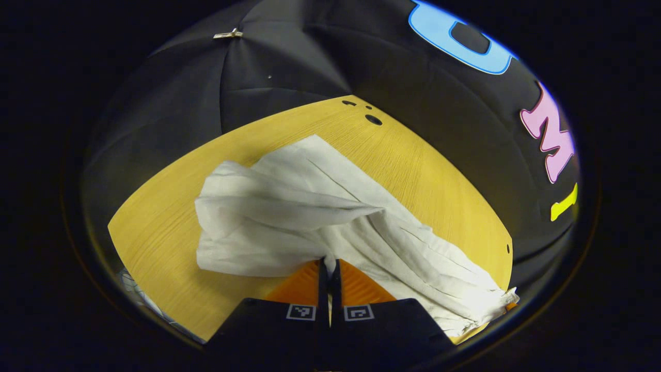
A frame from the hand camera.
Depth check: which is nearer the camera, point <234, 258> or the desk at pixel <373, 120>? Going with point <234, 258>.
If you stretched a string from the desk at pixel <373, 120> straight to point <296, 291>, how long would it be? I get 45.2 centimeters.
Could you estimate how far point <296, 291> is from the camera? Maybe 7.8 centimeters.
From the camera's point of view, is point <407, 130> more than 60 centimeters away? no
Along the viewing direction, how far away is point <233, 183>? About 14.0 centimeters.
